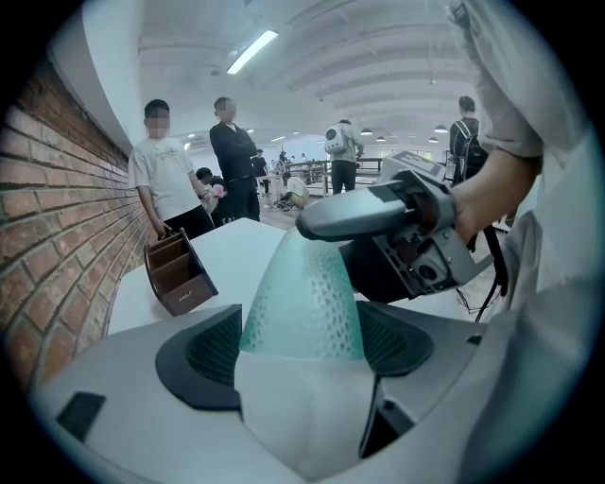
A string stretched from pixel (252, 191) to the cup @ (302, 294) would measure 1.438 metres.
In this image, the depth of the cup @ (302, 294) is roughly 0.082 metres.
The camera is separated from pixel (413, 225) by 0.105 metres.
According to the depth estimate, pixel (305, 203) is 3.012 metres from the camera.
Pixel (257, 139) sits 3.381 metres from the camera.
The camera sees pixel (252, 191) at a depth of 1.345 metres.
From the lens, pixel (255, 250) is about 0.400 metres away.
